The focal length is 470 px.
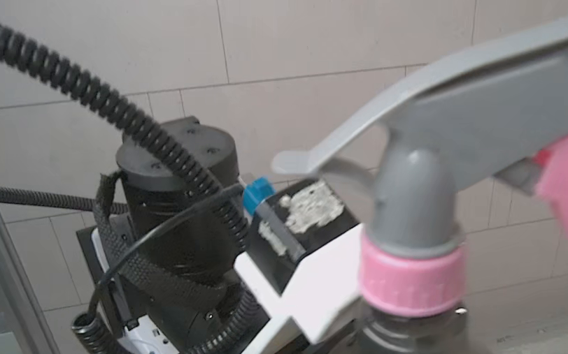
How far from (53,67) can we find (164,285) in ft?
0.344

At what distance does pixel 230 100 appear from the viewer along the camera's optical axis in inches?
24.53

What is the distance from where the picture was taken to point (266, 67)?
614 mm

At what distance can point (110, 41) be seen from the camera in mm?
583

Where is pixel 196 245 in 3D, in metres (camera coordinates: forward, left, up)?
(0.219, 0.038, -0.030)

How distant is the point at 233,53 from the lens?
604 mm

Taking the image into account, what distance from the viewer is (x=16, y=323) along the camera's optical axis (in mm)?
668

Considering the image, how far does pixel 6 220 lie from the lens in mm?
639

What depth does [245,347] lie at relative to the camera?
0.710 ft

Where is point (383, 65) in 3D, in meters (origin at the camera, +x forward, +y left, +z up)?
(0.632, -0.136, 0.135)

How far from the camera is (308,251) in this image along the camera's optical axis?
160 millimetres

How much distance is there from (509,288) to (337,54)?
518 millimetres

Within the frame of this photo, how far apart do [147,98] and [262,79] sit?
0.140 m

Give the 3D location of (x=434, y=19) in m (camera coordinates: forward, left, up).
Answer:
(0.619, -0.199, 0.188)

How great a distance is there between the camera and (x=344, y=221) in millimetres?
169
